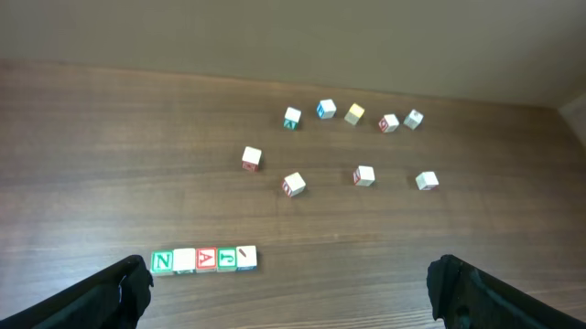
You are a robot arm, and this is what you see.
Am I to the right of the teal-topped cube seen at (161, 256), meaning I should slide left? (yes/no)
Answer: yes
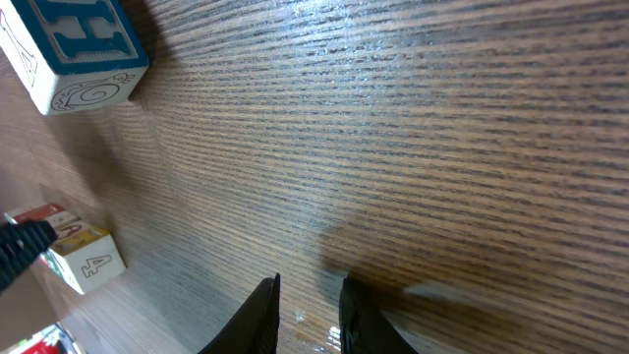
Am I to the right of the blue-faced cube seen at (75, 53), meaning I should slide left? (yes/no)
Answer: yes
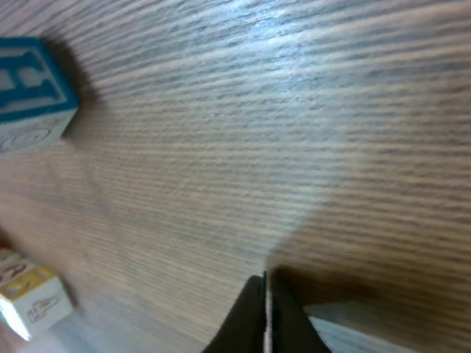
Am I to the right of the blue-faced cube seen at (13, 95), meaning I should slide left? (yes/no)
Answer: yes
